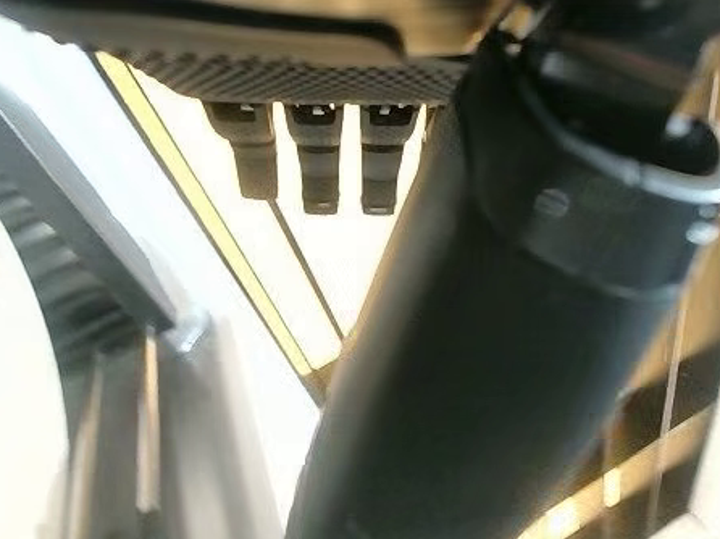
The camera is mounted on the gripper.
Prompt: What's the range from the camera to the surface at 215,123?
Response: approximately 4.4 in

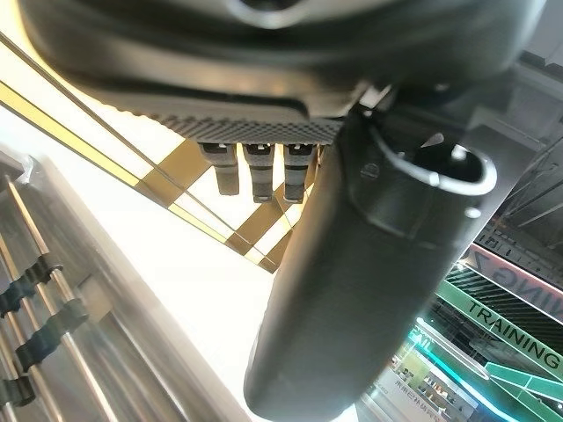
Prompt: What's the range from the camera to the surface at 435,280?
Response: approximately 2.5 in

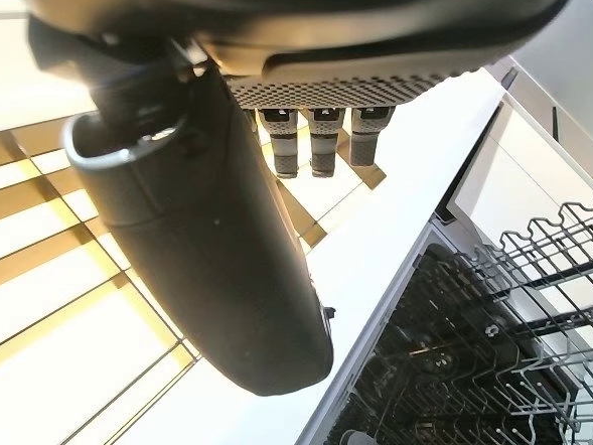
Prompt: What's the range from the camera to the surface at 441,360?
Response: approximately 24.8 in

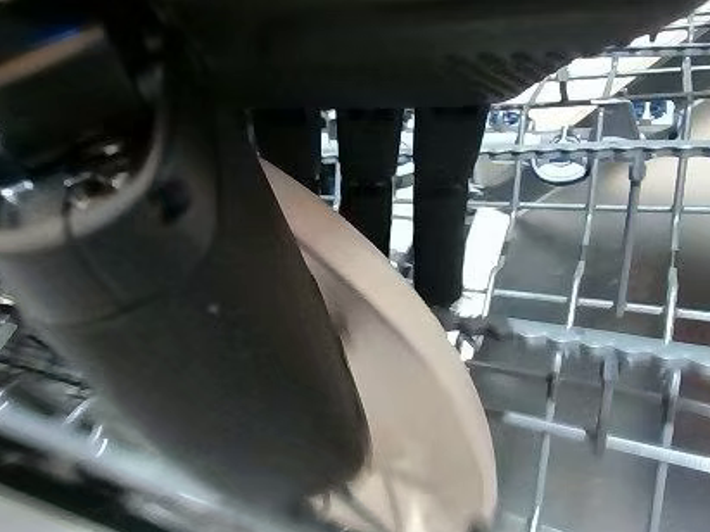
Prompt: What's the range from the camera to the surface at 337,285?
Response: approximately 3.6 in

